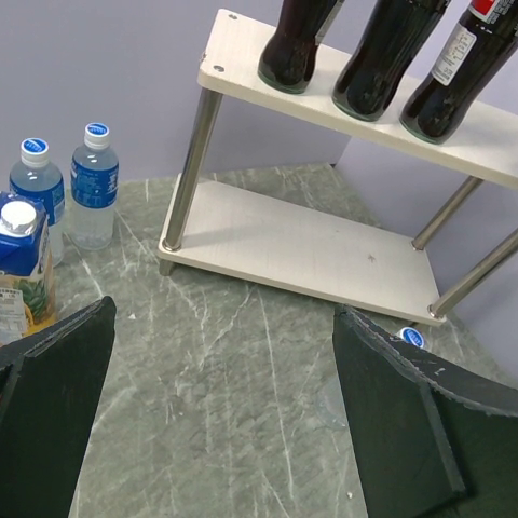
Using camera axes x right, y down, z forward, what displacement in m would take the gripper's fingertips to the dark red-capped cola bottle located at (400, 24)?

[0.157, -0.241, 0.244]

